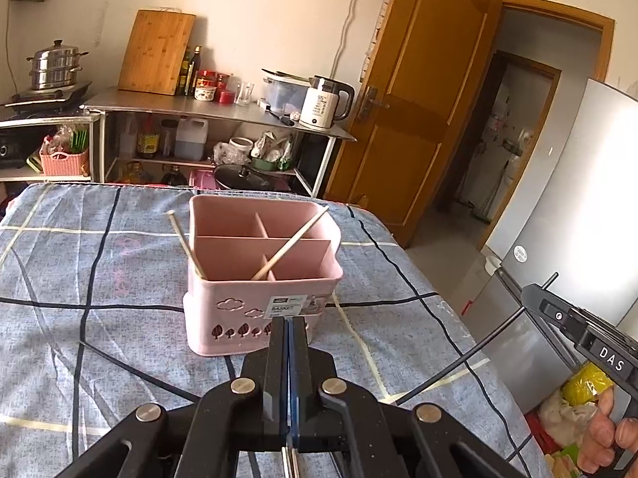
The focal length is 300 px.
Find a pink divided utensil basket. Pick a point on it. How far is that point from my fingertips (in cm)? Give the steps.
Where the fingertips would meet: pixel (289, 325), depth: about 13.1 cm
Pink divided utensil basket: pixel (223, 325), depth: about 28.9 cm
Forward = object depth - fingertip depth = 28.9 - 13.1 = 15.8 cm
Right of the fingertips: about -6.5 cm
Down from the fingertips: about 4.3 cm
Total distance = sqrt(forward^2 + right^2 + down^2) = sqrt(15.8^2 + (-6.5)^2 + 4.3^2) = 17.6 cm
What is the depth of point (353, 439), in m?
0.057
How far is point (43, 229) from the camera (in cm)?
36.2
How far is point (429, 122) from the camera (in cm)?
150.1
